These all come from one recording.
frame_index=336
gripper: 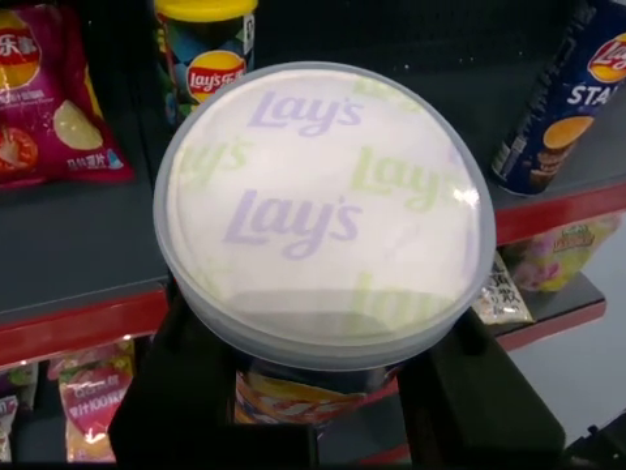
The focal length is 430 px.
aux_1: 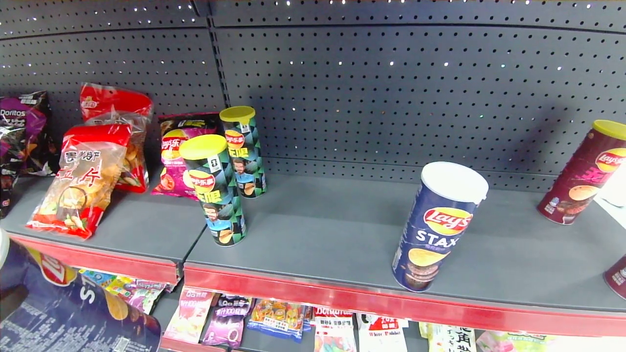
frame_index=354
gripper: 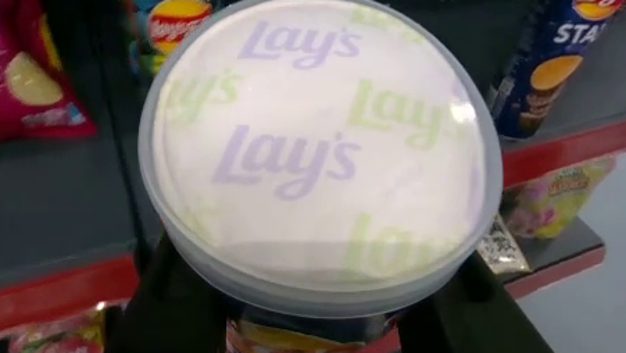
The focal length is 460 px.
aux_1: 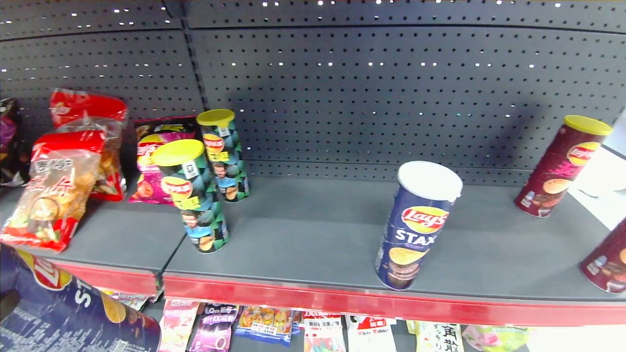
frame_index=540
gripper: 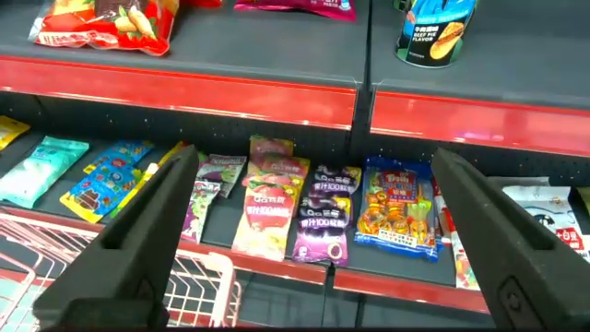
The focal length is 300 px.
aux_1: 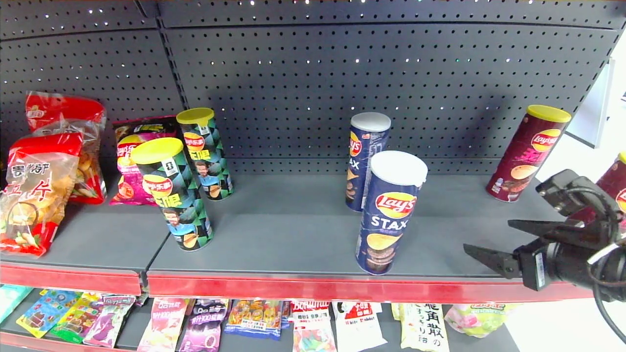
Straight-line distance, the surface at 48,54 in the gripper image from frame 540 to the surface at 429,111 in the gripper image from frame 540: 0.43 meters.
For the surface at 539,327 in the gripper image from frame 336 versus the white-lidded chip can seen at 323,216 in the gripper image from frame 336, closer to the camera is the white-lidded chip can seen at 323,216 in the gripper image from frame 336.
